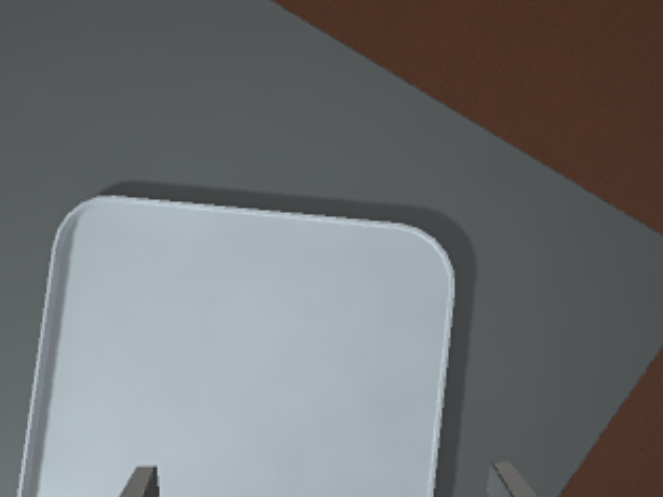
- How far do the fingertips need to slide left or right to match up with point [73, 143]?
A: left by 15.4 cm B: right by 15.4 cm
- A: left by 15.4 cm
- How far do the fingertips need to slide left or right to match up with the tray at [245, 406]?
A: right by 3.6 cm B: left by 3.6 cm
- B: left by 3.6 cm
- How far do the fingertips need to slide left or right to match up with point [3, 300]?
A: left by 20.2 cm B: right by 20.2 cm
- A: left by 20.2 cm
